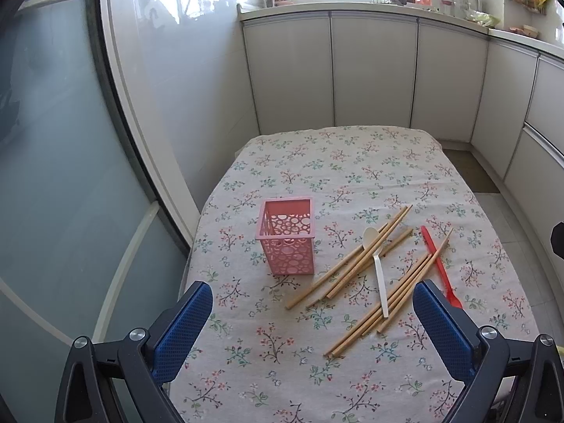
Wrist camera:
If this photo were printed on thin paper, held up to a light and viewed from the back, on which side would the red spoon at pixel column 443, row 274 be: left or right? Left.
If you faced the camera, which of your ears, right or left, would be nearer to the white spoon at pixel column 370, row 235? Left.
